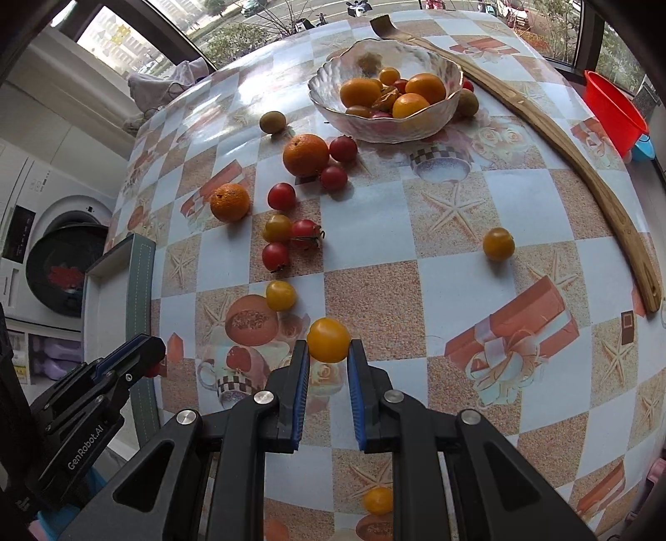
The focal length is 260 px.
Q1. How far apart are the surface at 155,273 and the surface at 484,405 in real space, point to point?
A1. It's about 349 mm.

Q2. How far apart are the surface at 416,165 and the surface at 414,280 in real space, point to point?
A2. It's about 93 mm.

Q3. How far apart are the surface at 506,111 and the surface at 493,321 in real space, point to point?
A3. It's about 197 mm.

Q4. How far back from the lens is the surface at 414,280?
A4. It's roughly 161 mm from the lens.

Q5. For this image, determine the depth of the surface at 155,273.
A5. About 262 mm from the camera.

